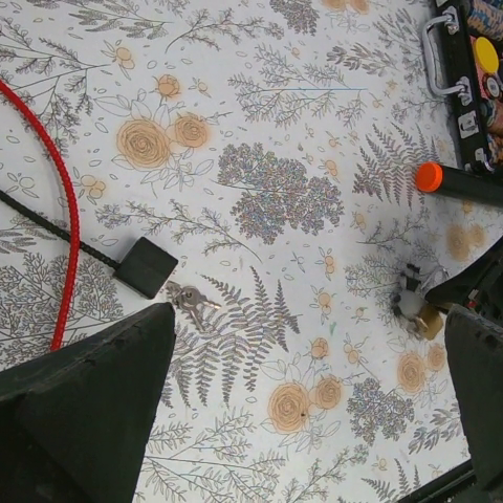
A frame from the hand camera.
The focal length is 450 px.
> find the forward offset of the orange cap located at column 429, row 177 from the fingertips along the tool axis
30.2 centimeters
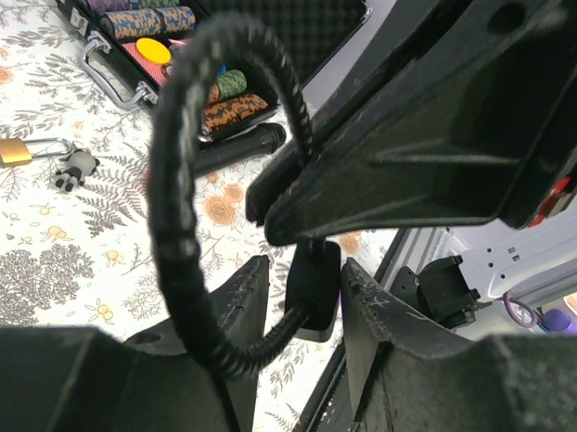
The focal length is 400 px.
> find the forward offset of the brass padlock located at column 9, row 148 from the fingertips along the tool axis
23.2 centimeters
